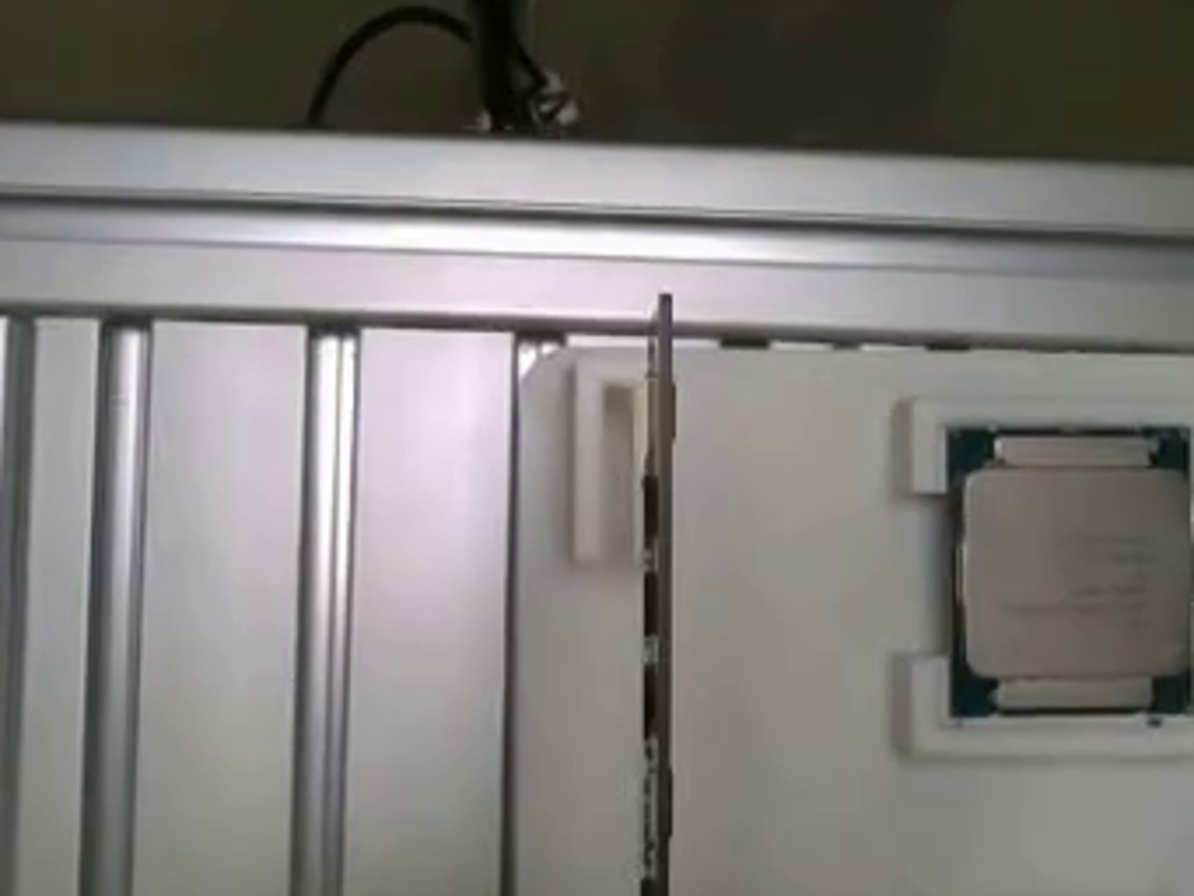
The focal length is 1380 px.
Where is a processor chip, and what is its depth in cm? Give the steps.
Pixel: (1076, 561)
Edges: (1071, 432), (1071, 712)
Size in pixels = 712 - 432 = 280 px
Real size ~ 5.0 cm
Distance from the camera = focal length * real size / size in pixels = 1380 * 5.0 / 280 = 24.6 cm
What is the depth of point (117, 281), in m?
0.261
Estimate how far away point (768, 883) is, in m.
0.251
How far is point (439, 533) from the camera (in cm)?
26.1
